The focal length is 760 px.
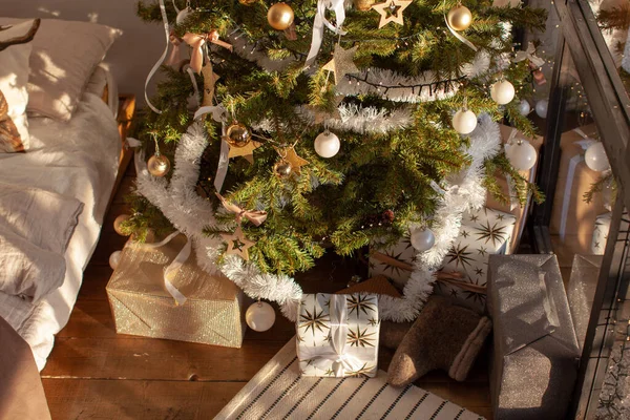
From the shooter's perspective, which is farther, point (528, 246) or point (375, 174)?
point (528, 246)

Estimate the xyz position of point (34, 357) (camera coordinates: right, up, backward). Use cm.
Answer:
(-61, -32, -165)

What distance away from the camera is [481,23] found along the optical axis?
1479 mm

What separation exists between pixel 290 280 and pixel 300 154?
340 millimetres

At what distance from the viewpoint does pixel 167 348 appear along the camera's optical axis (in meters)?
1.90

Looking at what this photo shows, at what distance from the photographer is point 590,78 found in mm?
1483

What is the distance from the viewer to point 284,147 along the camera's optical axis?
1565 mm

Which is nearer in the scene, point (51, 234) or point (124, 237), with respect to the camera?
point (51, 234)

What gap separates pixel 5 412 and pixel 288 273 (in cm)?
68

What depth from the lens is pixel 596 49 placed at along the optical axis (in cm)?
149

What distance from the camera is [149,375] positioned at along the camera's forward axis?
72.1 inches

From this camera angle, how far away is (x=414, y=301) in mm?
1851

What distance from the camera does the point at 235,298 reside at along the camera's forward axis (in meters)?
1.80

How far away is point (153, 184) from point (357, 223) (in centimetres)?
50

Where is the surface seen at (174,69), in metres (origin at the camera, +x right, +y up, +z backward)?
(-0.34, 0.34, -1.85)

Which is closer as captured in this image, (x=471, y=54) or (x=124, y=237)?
(x=471, y=54)

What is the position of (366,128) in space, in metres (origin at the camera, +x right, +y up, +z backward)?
(0.11, 0.17, -1.57)

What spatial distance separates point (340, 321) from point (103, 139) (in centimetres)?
92

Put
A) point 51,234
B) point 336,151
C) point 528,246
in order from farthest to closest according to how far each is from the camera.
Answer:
point 528,246
point 51,234
point 336,151

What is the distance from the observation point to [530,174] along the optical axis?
6.32ft

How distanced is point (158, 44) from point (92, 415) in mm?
1214

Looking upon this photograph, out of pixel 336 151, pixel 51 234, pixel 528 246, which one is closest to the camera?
pixel 336 151

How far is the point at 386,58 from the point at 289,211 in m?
0.43
